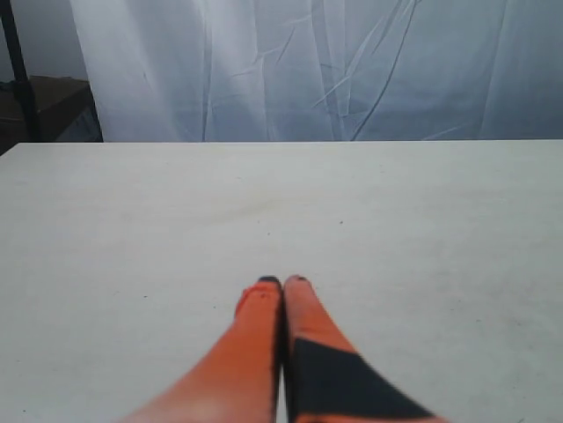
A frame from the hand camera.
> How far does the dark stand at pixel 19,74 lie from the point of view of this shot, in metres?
~0.767 metres
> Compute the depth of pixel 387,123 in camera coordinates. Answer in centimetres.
~83.9 centimetres
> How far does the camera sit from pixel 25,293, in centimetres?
~40.1 centimetres
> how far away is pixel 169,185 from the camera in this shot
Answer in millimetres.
~578 millimetres
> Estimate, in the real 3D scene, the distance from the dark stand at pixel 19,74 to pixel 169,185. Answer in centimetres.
~41.3 centimetres
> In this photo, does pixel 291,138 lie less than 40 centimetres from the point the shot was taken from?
nope
